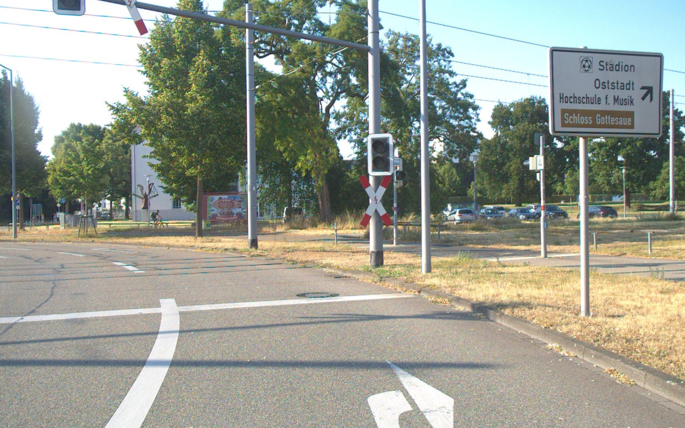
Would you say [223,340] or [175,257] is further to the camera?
[175,257]

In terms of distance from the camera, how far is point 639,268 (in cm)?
1386

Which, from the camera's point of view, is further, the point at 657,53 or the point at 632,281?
the point at 632,281

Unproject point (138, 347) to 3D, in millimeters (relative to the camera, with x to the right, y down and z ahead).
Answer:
(-2305, 1437, 7046)

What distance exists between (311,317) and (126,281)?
6580 millimetres

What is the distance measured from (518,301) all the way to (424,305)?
5.15 feet

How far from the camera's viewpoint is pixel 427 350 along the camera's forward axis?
6664mm

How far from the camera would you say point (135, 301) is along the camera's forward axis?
35.0ft

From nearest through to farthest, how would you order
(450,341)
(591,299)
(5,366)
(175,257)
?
(5,366), (450,341), (591,299), (175,257)

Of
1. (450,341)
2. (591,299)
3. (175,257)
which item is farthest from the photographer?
(175,257)

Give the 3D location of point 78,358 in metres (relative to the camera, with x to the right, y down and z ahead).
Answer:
(-2.80, 1.46, 6.62)

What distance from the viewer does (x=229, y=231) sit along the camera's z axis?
3835 centimetres

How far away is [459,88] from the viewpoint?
4350 cm

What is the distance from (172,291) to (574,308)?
7.29m

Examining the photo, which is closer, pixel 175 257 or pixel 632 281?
pixel 632 281

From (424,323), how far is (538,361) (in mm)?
2179

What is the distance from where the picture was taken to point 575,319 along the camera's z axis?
755 cm

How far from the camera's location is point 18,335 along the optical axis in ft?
25.4

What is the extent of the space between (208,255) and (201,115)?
712 cm

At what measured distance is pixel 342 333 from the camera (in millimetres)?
7658

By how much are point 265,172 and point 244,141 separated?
15530 millimetres

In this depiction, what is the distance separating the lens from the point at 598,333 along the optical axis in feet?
22.4

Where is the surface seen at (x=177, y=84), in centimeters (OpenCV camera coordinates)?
(-730, -547, 2749)
